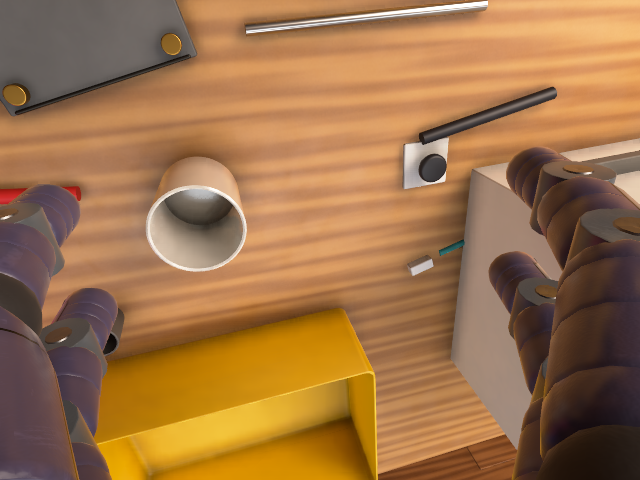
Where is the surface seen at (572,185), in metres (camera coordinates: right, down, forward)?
(0.069, -0.015, 0.106)

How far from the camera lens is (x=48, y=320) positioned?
478mm

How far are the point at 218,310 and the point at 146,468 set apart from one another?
1.086 ft

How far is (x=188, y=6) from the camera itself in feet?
1.192

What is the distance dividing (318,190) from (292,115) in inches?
3.81

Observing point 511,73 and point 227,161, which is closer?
point 227,161

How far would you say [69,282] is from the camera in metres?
0.462

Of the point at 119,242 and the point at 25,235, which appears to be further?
the point at 119,242

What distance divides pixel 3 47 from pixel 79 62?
2.25 inches

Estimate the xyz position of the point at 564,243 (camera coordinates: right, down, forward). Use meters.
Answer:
(0.059, 0.001, 0.094)

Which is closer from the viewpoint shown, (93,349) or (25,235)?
(25,235)

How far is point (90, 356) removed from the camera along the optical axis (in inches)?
5.01

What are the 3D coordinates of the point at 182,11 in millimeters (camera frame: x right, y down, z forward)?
(-129, -214, 364)

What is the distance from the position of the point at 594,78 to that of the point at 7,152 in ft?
2.253

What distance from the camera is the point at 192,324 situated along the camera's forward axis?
532 mm

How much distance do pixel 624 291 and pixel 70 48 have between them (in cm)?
43.0

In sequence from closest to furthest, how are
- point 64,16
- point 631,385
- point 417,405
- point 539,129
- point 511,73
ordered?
1. point 631,385
2. point 64,16
3. point 511,73
4. point 539,129
5. point 417,405

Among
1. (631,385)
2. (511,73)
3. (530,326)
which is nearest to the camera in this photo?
(631,385)

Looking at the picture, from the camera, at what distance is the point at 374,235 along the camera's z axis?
1.760ft

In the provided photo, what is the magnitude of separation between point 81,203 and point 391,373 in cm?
54.0

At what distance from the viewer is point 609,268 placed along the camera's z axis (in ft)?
0.226

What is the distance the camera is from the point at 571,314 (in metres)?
0.066

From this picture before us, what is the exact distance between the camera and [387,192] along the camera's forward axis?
509 mm
